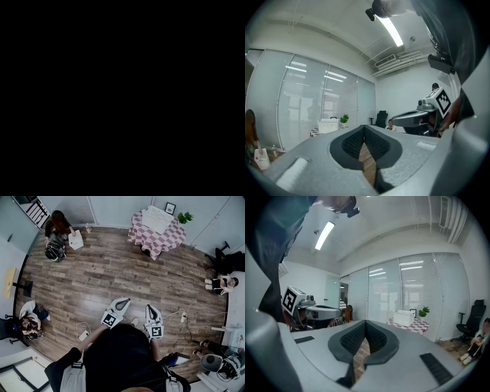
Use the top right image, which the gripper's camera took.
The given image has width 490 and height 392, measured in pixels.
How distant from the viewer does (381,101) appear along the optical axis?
2940mm

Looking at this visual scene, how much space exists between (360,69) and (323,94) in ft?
6.039

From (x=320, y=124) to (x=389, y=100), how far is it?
2.628 meters

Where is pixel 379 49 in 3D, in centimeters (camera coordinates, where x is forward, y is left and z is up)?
(218.0, -54.3, 211.3)

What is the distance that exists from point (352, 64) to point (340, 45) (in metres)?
0.949

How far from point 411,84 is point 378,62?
170.7 cm

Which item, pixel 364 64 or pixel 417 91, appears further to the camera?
pixel 364 64

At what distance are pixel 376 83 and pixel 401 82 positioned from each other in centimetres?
131.5

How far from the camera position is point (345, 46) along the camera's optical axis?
76.58 inches

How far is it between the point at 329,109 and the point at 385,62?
8.550 ft

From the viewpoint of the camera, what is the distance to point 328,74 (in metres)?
1.438

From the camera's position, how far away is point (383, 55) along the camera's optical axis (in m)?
2.489

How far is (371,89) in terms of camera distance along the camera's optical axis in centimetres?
284.3

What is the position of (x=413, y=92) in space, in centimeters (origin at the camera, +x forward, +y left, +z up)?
(207.6, -186.2, 20.4)

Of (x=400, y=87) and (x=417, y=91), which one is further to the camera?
(x=400, y=87)

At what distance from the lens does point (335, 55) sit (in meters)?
1.618

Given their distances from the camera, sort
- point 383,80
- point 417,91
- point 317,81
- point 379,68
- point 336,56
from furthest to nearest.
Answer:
1. point 383,80
2. point 379,68
3. point 417,91
4. point 336,56
5. point 317,81

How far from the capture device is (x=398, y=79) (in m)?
2.545

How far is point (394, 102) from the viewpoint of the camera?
8.319 feet

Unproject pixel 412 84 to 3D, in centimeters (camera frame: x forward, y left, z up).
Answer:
(214.7, -186.6, 54.0)

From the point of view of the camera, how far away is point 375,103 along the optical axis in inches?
115.34

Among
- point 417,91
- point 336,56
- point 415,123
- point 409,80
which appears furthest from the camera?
point 409,80

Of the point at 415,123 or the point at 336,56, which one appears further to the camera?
the point at 336,56
